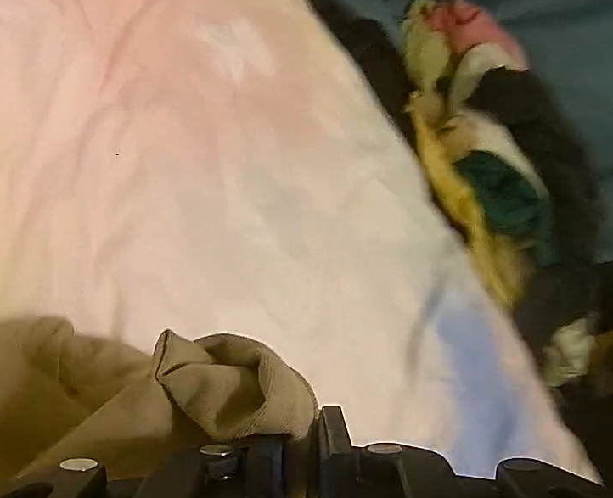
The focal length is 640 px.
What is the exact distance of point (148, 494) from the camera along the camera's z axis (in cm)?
8.8

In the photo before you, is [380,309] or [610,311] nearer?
[380,309]

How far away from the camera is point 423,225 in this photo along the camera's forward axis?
0.634 meters

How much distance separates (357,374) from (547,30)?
4.176 ft

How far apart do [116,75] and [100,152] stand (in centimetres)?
5.8

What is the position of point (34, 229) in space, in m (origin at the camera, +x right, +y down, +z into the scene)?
(-0.129, -0.010, 0.288)

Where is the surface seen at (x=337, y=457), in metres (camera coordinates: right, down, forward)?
(0.006, 0.037, 0.111)

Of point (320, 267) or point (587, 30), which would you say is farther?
point (587, 30)

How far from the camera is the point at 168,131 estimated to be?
0.387 meters

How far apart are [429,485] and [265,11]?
501 millimetres

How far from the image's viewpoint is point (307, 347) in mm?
424

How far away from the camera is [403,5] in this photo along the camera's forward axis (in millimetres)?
1409

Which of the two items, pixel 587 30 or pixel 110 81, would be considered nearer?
pixel 110 81

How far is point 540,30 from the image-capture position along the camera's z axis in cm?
143.1

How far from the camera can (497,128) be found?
4.065 feet

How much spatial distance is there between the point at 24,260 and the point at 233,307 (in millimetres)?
139

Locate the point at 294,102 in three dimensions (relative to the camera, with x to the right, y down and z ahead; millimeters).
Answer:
(-10, -120, 516)

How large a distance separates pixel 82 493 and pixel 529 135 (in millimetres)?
1269

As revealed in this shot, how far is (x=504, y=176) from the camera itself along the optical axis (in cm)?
123.4

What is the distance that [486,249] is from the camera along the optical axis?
1278mm

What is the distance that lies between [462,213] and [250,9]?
827 millimetres

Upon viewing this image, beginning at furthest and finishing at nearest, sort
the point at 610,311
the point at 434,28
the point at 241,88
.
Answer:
the point at 610,311, the point at 434,28, the point at 241,88

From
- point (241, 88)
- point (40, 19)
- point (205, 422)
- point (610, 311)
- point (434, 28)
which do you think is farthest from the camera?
point (610, 311)
